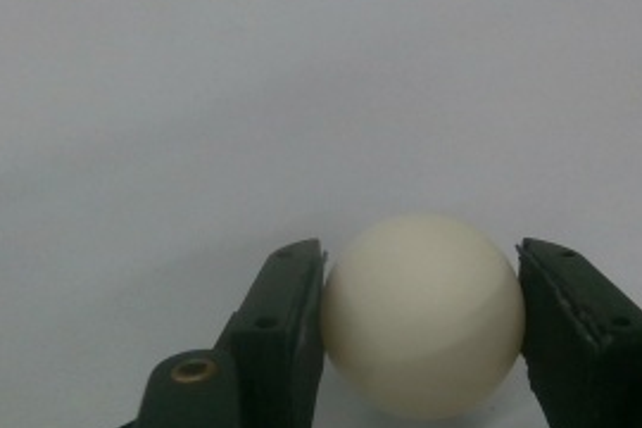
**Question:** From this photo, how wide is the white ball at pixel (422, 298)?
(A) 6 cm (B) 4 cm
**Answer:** (B) 4 cm

